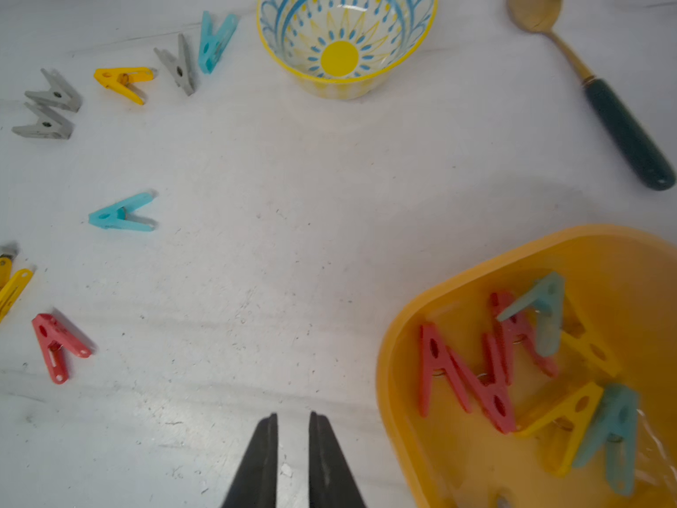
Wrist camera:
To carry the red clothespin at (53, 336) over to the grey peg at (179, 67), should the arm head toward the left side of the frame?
No.
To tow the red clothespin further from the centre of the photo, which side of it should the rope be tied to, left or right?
Left.
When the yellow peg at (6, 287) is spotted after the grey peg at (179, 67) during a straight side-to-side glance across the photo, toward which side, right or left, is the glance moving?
Left.
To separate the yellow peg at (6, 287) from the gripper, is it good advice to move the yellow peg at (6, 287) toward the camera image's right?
No.
